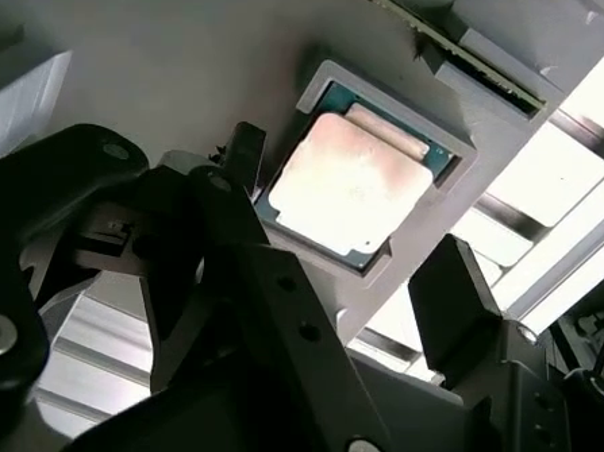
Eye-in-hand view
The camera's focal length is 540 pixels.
(1) So how far away from us is point <310, 11> in this picture in centimeters?
Solution: 15.9
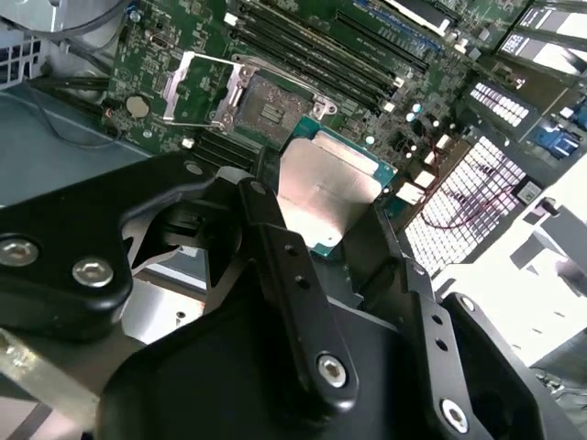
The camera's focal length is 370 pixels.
(2) So how far away from us is point <262, 385> in this picture in centimeters?
Solution: 6.1
